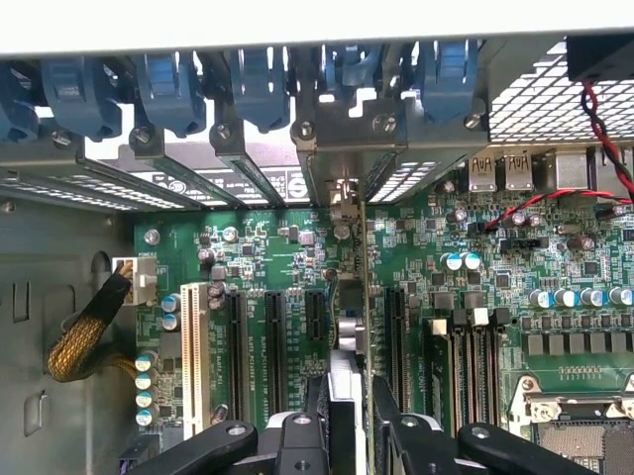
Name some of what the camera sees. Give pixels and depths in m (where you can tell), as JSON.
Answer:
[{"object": "gpu", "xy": [349, 298]}, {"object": "motherboard", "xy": [555, 298], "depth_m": 0.200}, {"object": "blue latches", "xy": [259, 83], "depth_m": 0.083}]

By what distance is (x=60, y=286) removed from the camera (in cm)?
16.2

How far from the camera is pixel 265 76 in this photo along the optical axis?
3.23 inches

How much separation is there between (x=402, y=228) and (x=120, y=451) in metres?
0.18

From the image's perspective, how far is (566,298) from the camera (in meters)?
0.19

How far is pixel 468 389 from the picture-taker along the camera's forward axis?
0.20 meters

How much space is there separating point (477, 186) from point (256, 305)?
127mm

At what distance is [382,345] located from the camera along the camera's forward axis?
0.663 ft

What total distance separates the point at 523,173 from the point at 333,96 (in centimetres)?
13.4

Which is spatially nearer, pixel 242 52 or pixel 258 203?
pixel 242 52

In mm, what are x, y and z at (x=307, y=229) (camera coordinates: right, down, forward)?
(-5, -7, 206)

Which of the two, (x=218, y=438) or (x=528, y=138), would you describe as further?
(x=528, y=138)

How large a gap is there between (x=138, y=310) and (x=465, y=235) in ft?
0.58

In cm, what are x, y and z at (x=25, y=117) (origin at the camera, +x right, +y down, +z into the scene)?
(-6.8, -2.9, 9.1)

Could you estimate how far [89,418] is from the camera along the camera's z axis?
0.18 metres

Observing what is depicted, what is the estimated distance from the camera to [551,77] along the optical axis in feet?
0.35

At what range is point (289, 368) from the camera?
0.669 ft

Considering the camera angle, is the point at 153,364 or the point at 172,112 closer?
the point at 172,112
